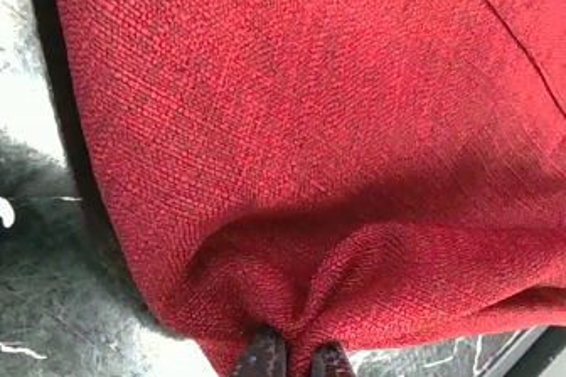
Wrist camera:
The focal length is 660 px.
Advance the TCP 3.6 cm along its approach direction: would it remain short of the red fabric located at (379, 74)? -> Yep
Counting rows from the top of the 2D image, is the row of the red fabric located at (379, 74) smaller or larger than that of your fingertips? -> The row number is smaller for the red fabric located at (379, 74).
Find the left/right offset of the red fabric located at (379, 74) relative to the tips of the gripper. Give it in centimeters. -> Best guess: 1.8 cm to the right.
